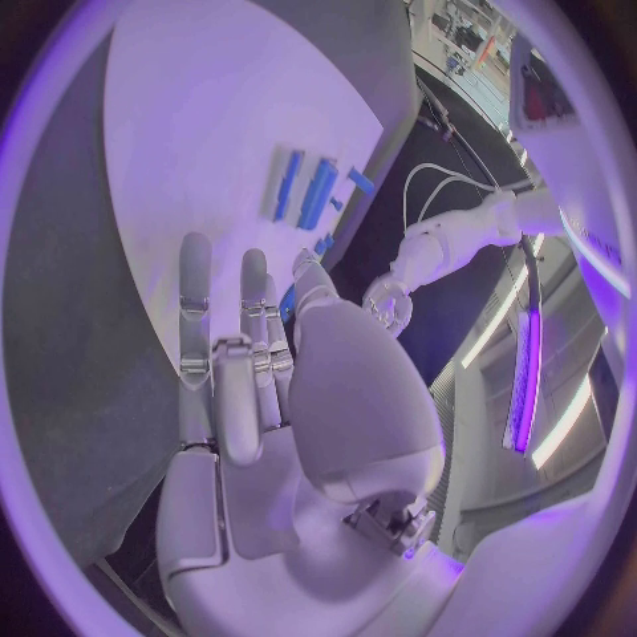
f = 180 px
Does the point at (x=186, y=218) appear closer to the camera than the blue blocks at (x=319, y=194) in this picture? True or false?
True.
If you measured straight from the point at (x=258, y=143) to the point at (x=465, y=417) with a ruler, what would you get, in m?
It comes to 2.408 metres.
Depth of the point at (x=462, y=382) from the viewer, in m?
1.670 metres or so.
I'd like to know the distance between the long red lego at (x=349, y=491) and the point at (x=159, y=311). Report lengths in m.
This image doesn't seem to have a long red lego in it.
